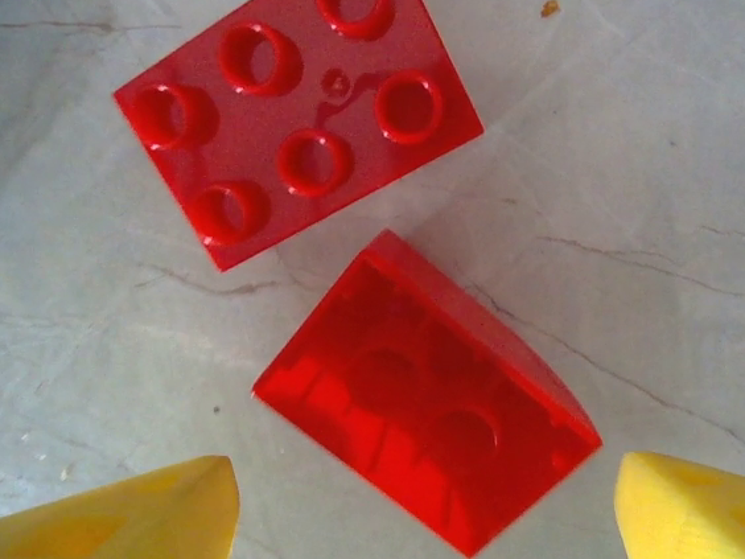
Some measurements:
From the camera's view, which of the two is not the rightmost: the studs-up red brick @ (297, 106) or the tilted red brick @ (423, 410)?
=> The studs-up red brick
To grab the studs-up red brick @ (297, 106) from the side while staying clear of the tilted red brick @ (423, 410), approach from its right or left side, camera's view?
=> Left
